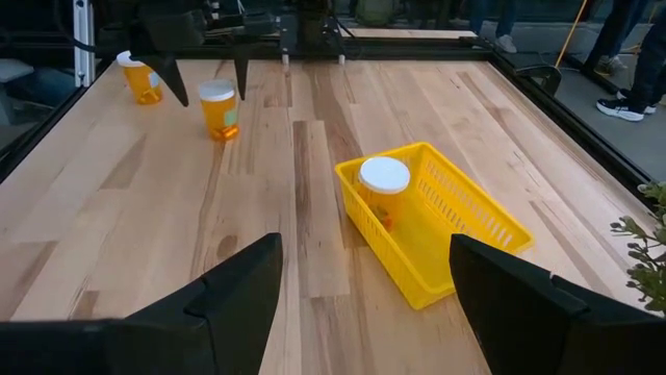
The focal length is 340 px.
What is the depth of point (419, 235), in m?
0.342
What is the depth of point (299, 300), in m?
0.283
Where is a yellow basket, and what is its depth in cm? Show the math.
Position in the image: (447, 208)
Opposite edges: (371, 248), (470, 180)
Apparent size = √((470 - 371)² + (248 - 180)²) = 120 px
Physical size ≈ 11.4 cm
Distance from the camera = focal length × physical size / apparent size = 340 × 11.4 / 120 = 32.3 cm
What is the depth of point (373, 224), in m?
0.292
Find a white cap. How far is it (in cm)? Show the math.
Position in the image: (385, 172)
Opposite edges: (360, 175), (409, 175)
Apparent size = 409 - 360 = 49 px
Physical size ≈ 4.4 cm
Distance from the camera = focal length × physical size / apparent size = 340 × 4.4 / 49 = 30.5 cm
